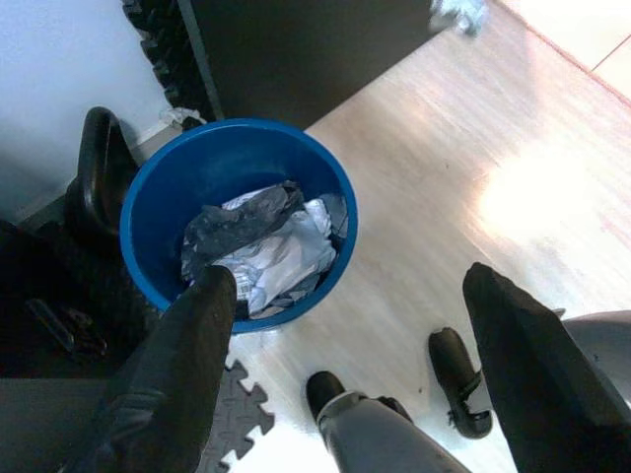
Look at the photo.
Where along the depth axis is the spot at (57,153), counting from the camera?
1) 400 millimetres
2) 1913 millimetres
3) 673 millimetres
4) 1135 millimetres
3
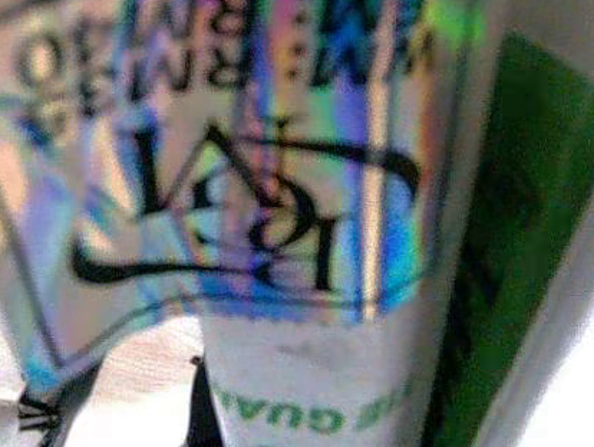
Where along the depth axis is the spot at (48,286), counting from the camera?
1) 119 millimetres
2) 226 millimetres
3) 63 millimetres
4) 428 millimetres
3
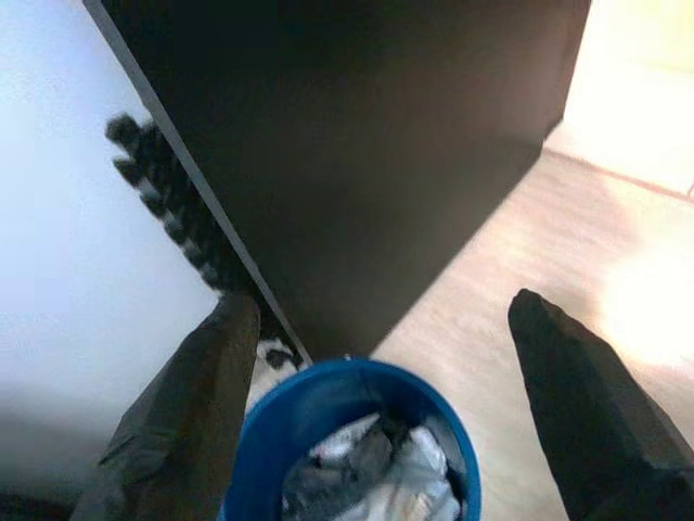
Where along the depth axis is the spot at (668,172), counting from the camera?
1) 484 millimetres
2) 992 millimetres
2
